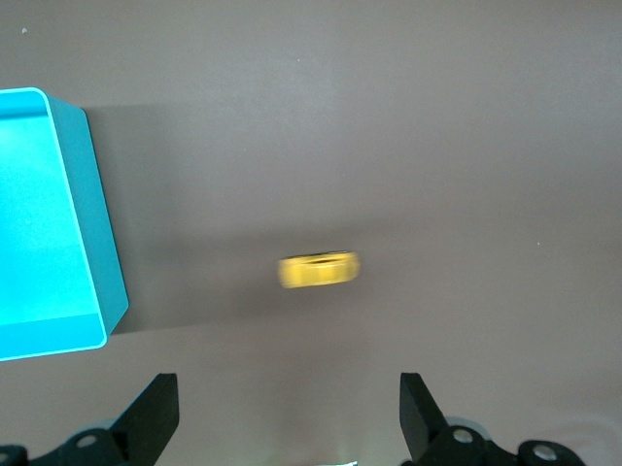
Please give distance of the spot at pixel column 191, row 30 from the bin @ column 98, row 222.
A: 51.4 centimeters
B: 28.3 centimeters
B
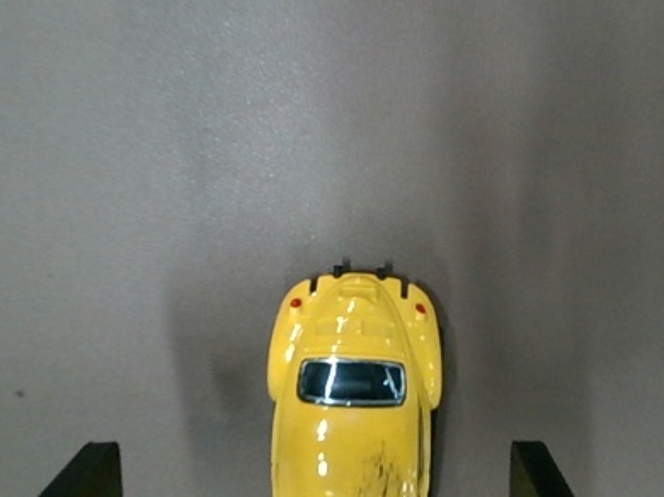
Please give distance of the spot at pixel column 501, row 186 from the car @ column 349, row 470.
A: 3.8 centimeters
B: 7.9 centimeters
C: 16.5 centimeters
B
